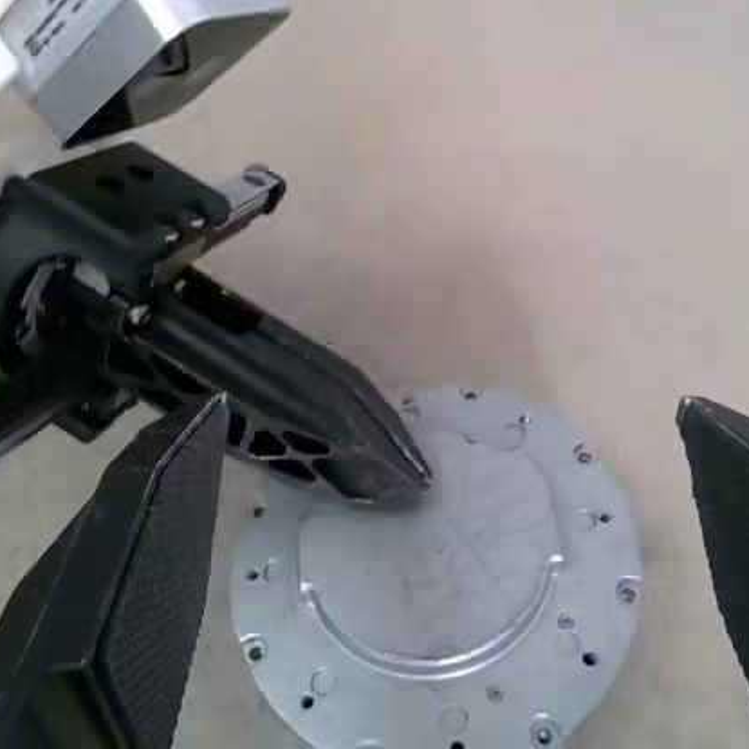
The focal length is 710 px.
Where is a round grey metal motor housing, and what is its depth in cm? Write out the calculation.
Location: (466, 621)
Edges: (235, 566), (639, 566)
Size in the image = 639 - 235 = 404 px
Actual size ≈ 9.4 cm
Distance from the camera = focal length * actual size / size in the image = 710 * 9.4 / 404 = 16.5 cm
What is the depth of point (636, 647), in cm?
17.2
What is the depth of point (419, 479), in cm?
16.1
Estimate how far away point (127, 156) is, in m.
0.159
